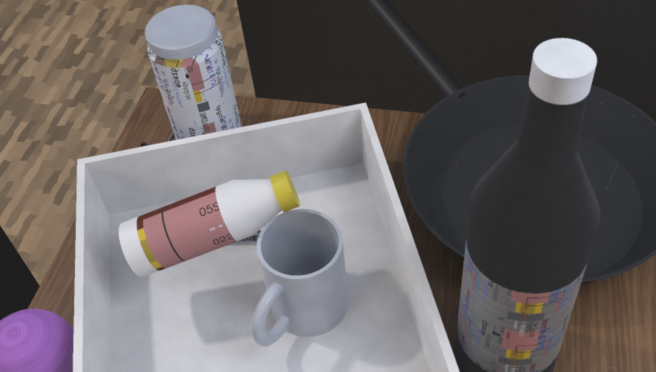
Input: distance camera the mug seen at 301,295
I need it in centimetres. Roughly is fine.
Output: Maybe 57 centimeters.
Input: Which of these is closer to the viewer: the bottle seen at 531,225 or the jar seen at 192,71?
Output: Looks like the bottle.
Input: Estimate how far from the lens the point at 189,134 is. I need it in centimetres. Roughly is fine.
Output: Its depth is about 73 centimeters.
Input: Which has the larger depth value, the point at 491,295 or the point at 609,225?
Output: It would be the point at 609,225.
